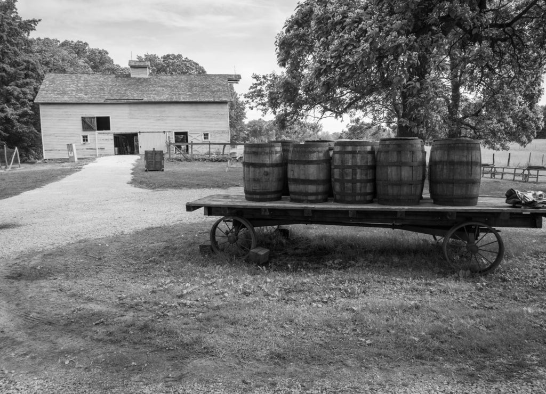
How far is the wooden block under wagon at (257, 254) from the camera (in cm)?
596.5
